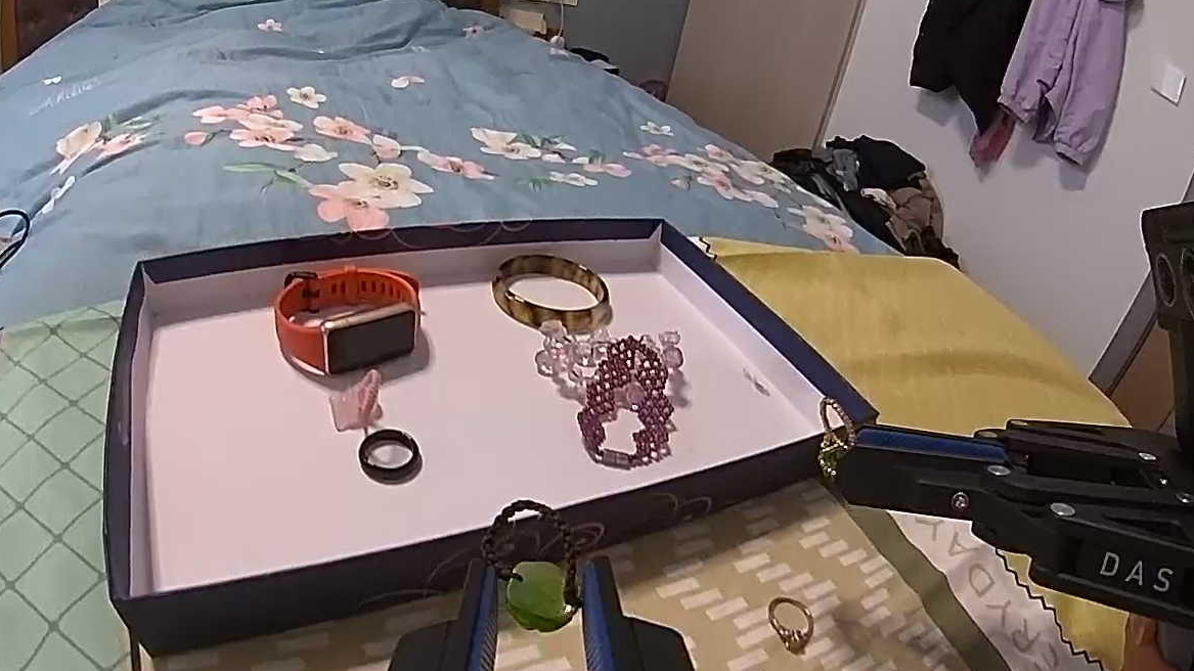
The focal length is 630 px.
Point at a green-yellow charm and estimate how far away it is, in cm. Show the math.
Position in the image: (537, 606)
Edges: (527, 562), (548, 632)
Span in the image = √((548 − 527)² + (632 − 562)²) = 73 px
Actual span ≈ 1.6 cm
Depth = focal length × actual span / span in the image = 630 × 1.6 / 73 = 13.8 cm
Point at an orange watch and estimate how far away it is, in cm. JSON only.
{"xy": [338, 286], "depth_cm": 28.9}
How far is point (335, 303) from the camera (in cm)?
29.4
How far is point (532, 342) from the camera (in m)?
0.302
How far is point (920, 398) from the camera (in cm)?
33.6
